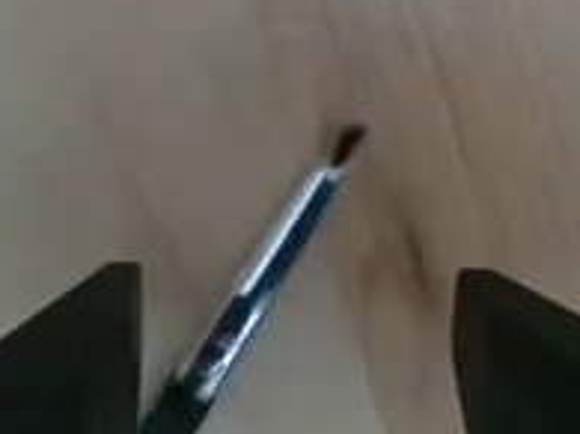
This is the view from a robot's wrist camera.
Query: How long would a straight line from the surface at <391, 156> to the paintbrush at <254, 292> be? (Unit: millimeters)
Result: Best guess: 23 millimeters.
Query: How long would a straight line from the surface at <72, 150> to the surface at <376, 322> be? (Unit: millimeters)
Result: Best guess: 42 millimeters.
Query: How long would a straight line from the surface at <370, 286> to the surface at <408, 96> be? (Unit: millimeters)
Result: Best guess: 23 millimeters.
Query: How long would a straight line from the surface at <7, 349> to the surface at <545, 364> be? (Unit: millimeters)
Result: Best guess: 46 millimeters.
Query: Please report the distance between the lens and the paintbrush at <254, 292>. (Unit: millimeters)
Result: It's about 115 millimeters away.
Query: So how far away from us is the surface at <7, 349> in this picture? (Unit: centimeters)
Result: It's about 8.1 centimeters away.
